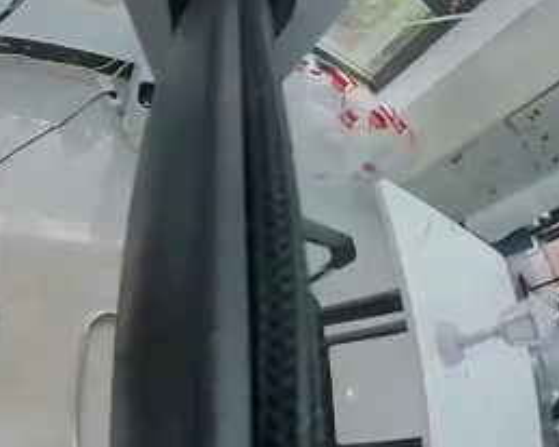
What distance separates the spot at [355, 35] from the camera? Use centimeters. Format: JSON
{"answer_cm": 196.9}
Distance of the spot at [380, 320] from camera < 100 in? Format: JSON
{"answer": true}
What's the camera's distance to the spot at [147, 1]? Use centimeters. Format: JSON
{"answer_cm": 12.3}
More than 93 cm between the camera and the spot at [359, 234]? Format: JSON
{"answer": true}
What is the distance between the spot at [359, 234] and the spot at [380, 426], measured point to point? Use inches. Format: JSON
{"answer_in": 40.8}
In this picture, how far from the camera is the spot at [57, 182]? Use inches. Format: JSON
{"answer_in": 38.7}
